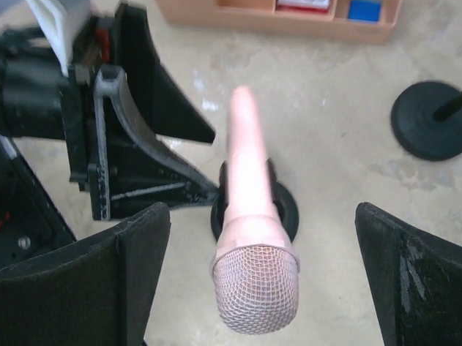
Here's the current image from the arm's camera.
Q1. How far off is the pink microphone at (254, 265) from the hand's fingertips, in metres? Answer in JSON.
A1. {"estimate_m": 0.030}

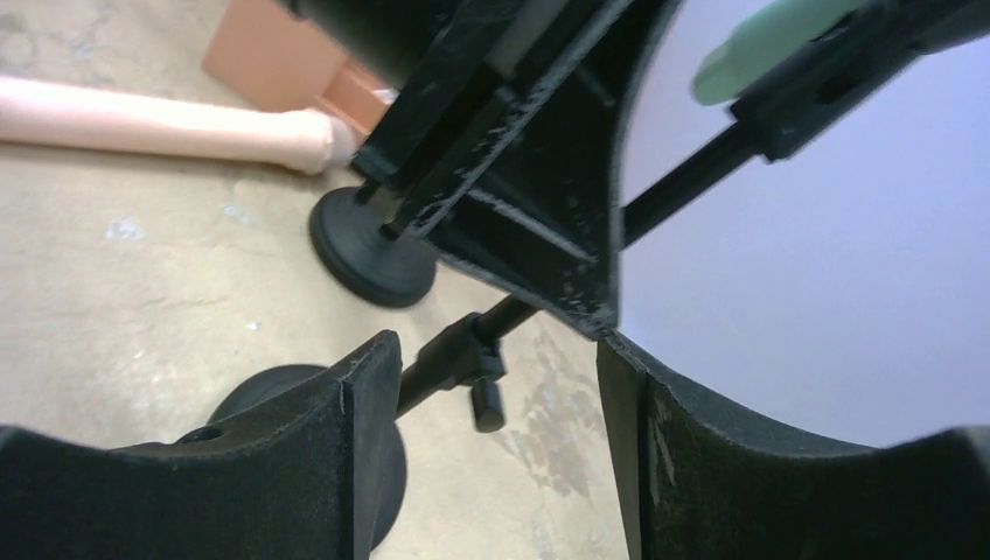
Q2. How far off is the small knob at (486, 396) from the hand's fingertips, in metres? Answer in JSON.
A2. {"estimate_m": 0.045}

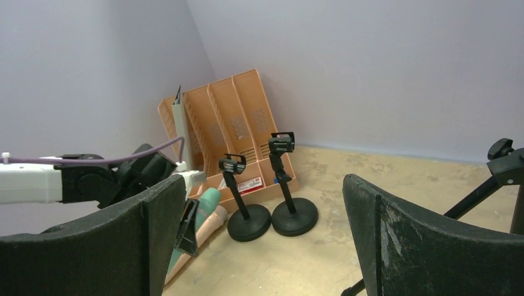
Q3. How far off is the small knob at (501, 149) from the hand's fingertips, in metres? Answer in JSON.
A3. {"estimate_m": 0.273}

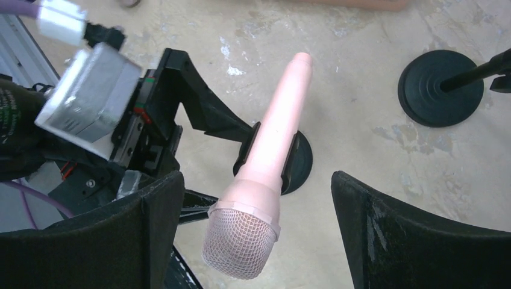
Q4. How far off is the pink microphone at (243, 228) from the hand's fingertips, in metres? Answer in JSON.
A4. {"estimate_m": 0.032}

